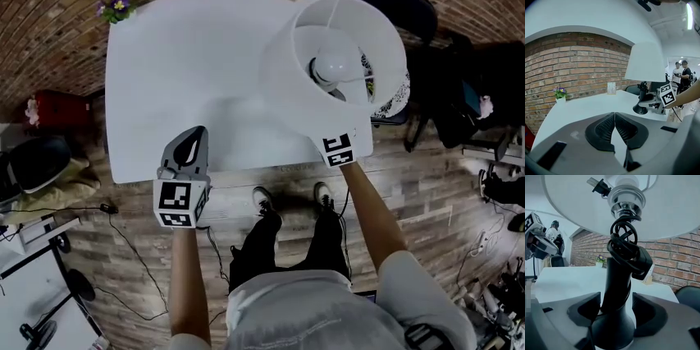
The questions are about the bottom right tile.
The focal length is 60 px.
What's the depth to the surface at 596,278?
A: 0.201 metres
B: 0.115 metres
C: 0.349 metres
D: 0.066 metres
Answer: C: 0.349 metres
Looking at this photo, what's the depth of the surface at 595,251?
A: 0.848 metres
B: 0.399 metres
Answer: A: 0.848 metres
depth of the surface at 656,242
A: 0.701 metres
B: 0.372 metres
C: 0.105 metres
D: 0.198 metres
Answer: B: 0.372 metres
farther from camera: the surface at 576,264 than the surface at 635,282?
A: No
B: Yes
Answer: B: Yes
